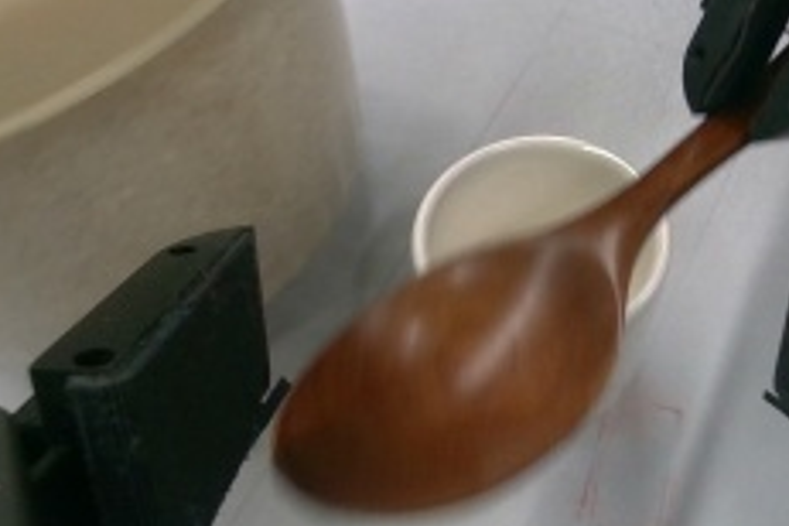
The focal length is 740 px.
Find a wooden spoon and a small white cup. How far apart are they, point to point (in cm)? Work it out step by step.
Wooden spoon: at (452, 387), depth ≈ 11.3 cm
Small white cup: at (527, 182), depth ≈ 20.4 cm
Gap in the image plane ≈ 5.4 cm
Depth gap = 20.4 − 11.3 = 9.1 cm
Distance = √(gap in the image plane² + depth gap²) = √(5.4² + 9.1²) = 10.6 cm
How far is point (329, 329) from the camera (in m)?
0.254
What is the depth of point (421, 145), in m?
0.288
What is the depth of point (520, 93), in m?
0.296
